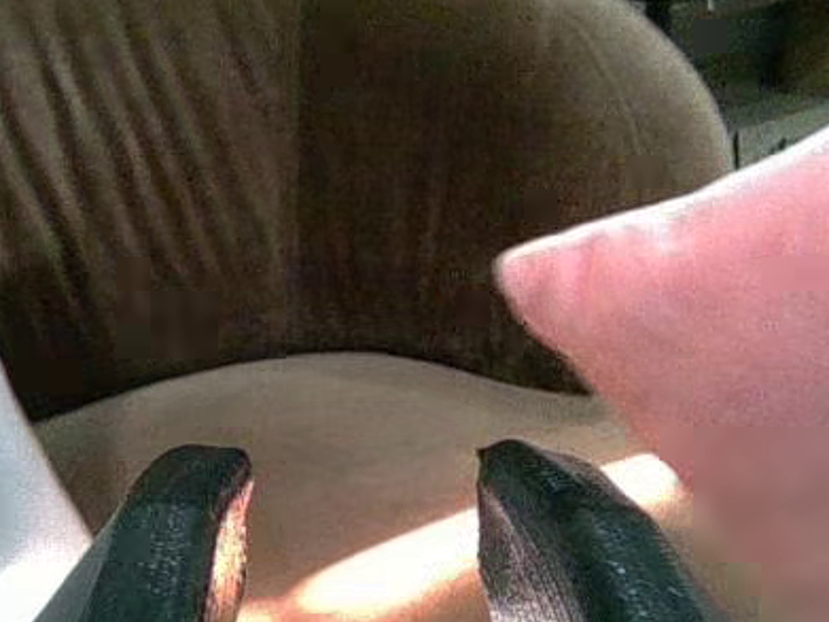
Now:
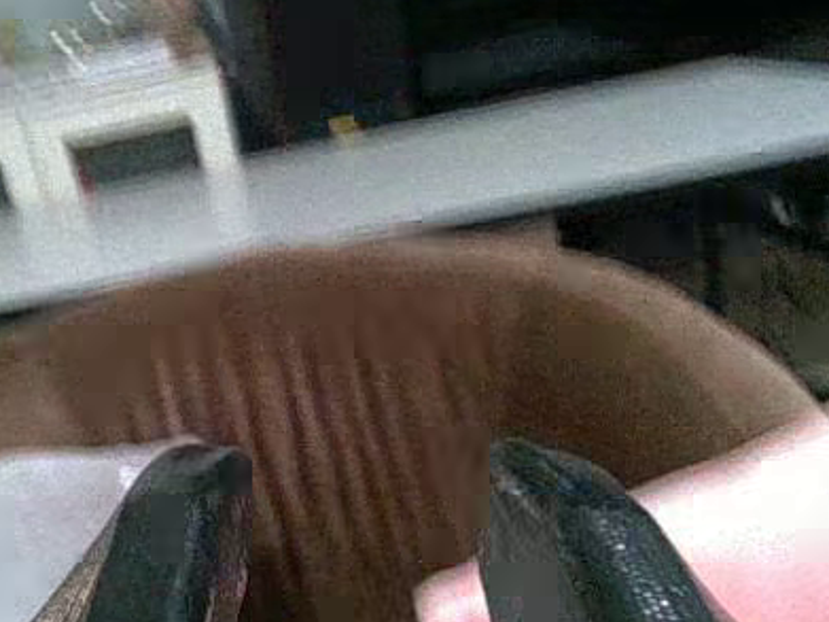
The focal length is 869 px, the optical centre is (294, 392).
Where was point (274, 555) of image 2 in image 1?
[50, 266]
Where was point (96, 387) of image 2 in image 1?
out of view
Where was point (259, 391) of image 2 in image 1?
[7, 68]
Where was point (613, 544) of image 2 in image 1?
on the gripper
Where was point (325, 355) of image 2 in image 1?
[85, 22]
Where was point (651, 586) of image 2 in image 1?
on the gripper
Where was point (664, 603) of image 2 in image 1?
on the gripper
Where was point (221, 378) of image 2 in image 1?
out of view
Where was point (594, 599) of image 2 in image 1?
on the gripper
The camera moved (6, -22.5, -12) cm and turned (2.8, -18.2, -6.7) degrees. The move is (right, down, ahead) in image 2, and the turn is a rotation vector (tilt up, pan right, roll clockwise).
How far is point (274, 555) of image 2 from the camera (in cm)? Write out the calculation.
In image 1: (50, 266)
Lens distortion: small
Corrected for the turn = (50, 266) rotated by (-2.8, 18.2, 6.7) degrees = (345, 302)
Shift in y = 302 − 555 = -253 px
Pixels from centre = 302 − 392 = -90 px
Depth = (focal length × move down − pixels from centre × move ahead) / shift = (869 × (-22.5) − (-90) × (-12)) / (-253) = (-19552.5 − 1080) / (-253) = -20632.5 / (-253) = 81.6 cm
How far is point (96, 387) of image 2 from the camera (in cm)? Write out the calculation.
In image 1: out of view, so can't triangulate
Estimated depth ≈ 82.2 cm
